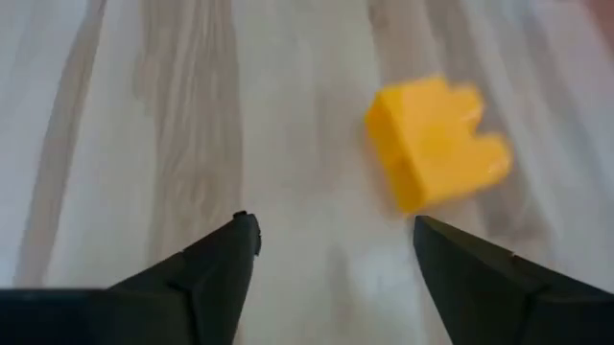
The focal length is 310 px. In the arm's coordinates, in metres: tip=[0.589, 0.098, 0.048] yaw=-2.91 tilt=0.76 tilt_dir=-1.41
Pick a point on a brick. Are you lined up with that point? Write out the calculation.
Brick: at (434, 143)
Going straight down, the gripper lands at: (321, 251)
Error right in the image ≈ 0.052 m
Error up in the image ≈ 0.047 m
Image right, in the arm's axes = (cos(yaw), sin(yaw)) = (cos(-2.91), sin(-2.91)) = (-0.973, -0.230)
Image up, in the arm's axes = (-sin(yaw), cos(yaw)) = (0.230, -0.973)
Move = error right × image right + error up × image up = 0.052 × (-0.973, -0.230) + 0.047 × (0.230, -0.973) = (-0.040, -0.058) m
Goal = tip + move = (0.589, 0.098) + (-0.040, -0.058) = (0.549, 0.040) m
Distance to move = √((-0.040)² + (-0.058)²) = 0.070 m
Lined up (within 0.02 m)? 0.070 ≥ 0.02, so no
